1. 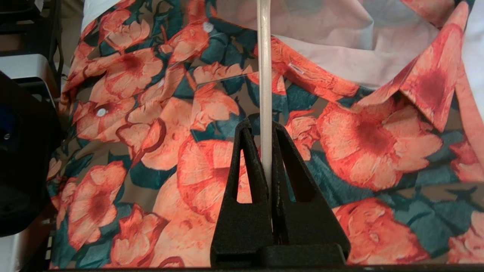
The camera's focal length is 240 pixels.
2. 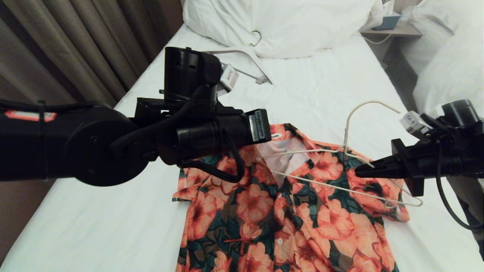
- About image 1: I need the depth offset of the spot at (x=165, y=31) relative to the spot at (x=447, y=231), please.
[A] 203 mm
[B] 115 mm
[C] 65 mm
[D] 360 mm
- A
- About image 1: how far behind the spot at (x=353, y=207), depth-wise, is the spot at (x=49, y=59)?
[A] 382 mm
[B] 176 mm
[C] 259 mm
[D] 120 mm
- C
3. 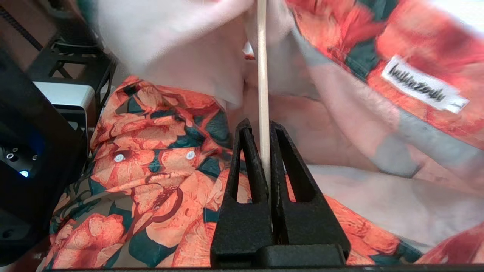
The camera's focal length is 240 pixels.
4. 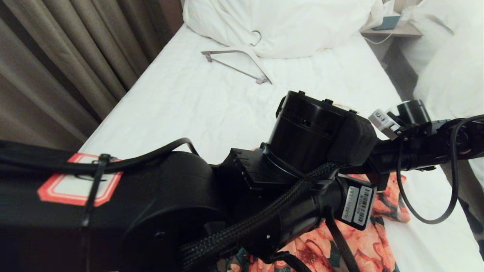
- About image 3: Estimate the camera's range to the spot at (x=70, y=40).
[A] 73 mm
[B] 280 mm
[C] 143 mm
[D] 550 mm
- D
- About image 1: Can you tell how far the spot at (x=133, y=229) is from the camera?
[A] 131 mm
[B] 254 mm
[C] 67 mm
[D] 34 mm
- B
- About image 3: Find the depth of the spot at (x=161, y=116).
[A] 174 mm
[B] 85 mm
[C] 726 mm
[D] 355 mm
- D
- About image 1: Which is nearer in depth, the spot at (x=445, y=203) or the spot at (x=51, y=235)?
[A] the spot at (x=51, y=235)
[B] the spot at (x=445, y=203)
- B
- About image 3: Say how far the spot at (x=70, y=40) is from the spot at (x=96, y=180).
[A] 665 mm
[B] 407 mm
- B
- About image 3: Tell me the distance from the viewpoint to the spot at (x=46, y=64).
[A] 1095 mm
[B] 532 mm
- B
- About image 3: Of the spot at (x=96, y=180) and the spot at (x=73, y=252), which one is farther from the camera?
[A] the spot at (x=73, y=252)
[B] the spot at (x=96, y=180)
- B
